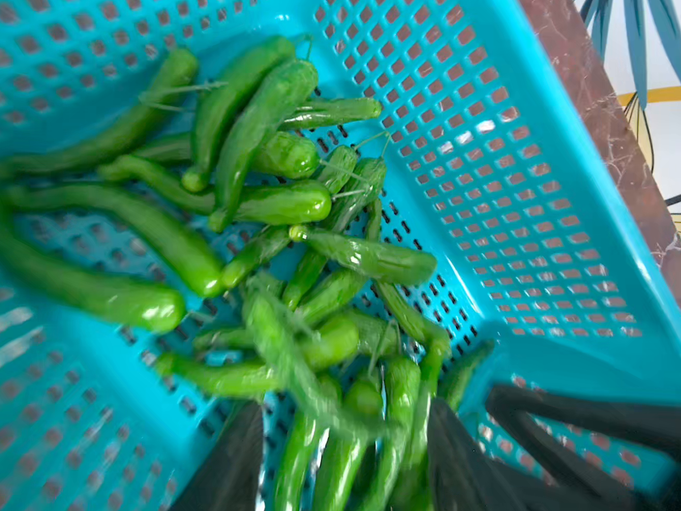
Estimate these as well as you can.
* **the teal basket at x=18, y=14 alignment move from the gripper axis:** Left by 115 mm; up by 92 mm
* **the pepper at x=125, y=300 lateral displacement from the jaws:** Left by 98 mm
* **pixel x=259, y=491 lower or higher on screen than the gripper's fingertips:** Lower
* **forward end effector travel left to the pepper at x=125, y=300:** 62 mm
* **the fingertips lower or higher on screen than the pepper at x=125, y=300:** Lower
